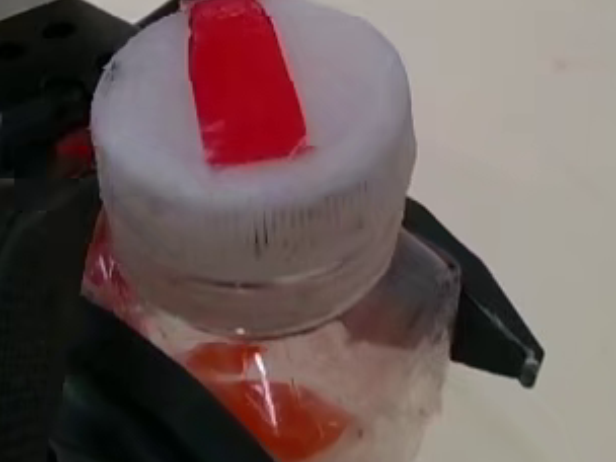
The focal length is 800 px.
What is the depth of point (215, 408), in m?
0.102
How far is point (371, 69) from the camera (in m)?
0.099
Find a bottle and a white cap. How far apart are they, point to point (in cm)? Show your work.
Bottle: at (264, 317), depth ≈ 9.7 cm
White cap: at (252, 152), depth ≈ 8.9 cm
Difference across the image ≈ 2.0 cm
Depth difference = 9.7 − 8.9 = 0.8 cm
Total distance = √(difference across the image² + depth difference²) = √(2.0² + 0.8²) = 2.2 cm
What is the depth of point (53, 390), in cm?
8.0
